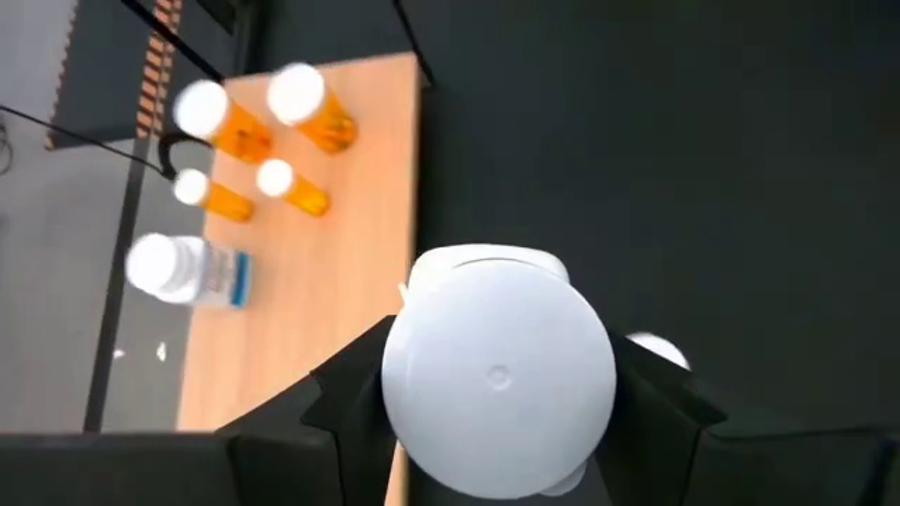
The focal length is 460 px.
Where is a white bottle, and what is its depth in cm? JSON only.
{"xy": [191, 273], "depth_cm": 31.5}
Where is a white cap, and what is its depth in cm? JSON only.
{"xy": [296, 97], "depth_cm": 34.0}
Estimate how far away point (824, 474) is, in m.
0.042
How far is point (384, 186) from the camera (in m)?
0.379
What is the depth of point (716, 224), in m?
0.350
